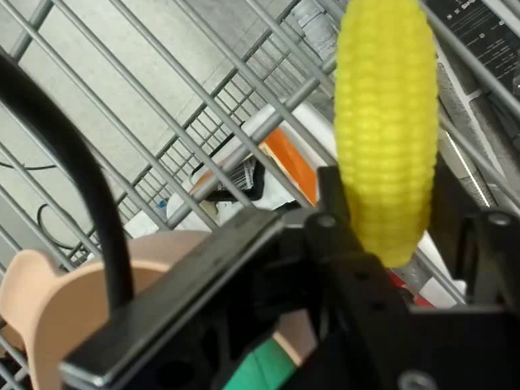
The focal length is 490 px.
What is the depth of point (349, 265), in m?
0.100
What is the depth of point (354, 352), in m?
0.081
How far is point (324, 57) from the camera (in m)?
0.741
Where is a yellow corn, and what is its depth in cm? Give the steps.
Pixel: (386, 108)
Opposite edges: (334, 124), (438, 118)
Size in pixels = √((438 - 334)² + (124 - 118)²) = 104 px
Real size ≈ 3.2 cm
Distance from the camera = focal length · real size / size in pixels = 490 · 3.2 / 104 = 15.1 cm
